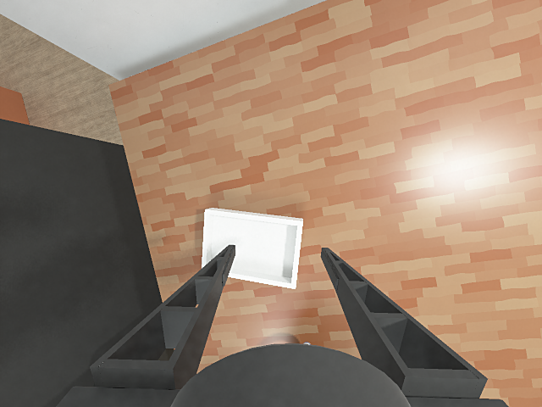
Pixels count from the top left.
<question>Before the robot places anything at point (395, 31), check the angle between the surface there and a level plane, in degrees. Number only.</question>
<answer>0</answer>
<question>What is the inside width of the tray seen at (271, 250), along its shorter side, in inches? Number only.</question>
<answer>3</answer>
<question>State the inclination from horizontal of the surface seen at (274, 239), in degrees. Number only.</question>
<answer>0</answer>
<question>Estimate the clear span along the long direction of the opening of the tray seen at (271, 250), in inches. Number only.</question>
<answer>4</answer>
